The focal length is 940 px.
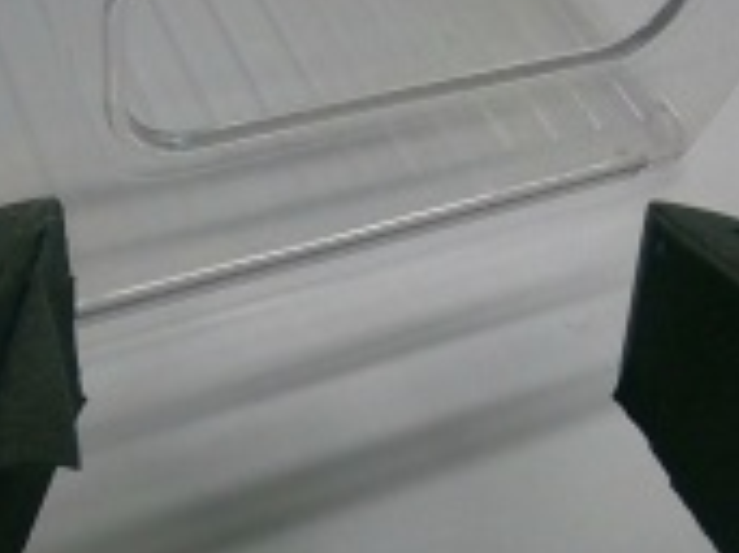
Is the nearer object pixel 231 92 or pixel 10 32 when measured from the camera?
pixel 10 32

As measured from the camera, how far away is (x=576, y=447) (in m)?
0.156

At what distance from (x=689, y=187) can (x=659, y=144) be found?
11 mm

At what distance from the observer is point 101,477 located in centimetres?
13.7

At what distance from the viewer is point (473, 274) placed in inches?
6.72

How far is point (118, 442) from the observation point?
14.0 cm

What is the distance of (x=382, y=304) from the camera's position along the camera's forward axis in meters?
0.163

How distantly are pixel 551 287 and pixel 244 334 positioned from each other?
2.24 inches

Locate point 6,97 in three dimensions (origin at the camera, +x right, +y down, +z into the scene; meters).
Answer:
(-0.041, -0.020, 0.104)

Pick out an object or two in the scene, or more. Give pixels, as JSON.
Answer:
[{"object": "clear plastic bin", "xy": [257, 28]}]

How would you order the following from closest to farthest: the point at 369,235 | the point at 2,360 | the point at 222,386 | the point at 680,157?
the point at 2,360 → the point at 222,386 → the point at 369,235 → the point at 680,157

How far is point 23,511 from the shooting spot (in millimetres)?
93

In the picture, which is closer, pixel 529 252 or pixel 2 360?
pixel 2 360

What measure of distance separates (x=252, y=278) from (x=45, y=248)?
0.063 meters

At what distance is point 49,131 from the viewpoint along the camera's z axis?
4.42 inches

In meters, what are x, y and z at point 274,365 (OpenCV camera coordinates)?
(-0.016, 0.015, 0.153)

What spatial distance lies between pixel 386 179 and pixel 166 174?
0.040 m

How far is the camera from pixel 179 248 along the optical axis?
0.159m
